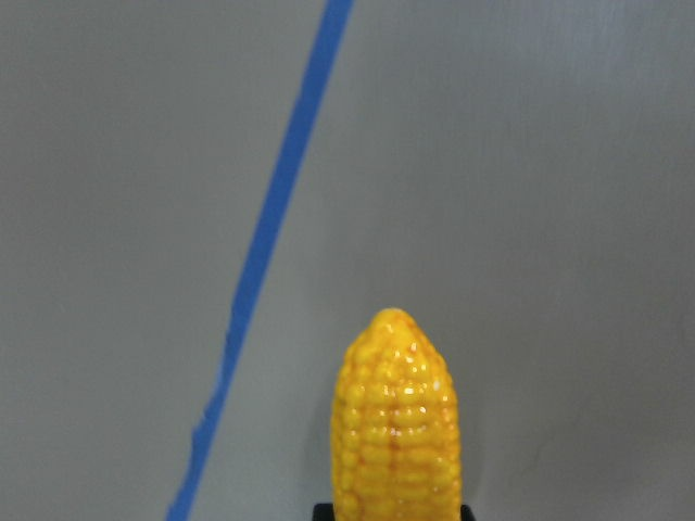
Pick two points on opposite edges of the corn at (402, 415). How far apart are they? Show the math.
Physical size: about 3.7 cm
Edges: (331, 415), (456, 415)
Size in the image = 456 - 331 = 125 px
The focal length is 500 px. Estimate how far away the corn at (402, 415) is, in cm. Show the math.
Depth = focal length * physical size / size in the image = 500 * 3.7 / 125 = 14.8 cm
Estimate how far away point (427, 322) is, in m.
0.221
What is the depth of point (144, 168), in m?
0.237
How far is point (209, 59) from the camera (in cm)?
22.7
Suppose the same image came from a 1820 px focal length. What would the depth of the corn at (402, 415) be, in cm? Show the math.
Depth = focal length * physical size / size in the image = 1820 * 3.7 / 125 = 53.9 cm
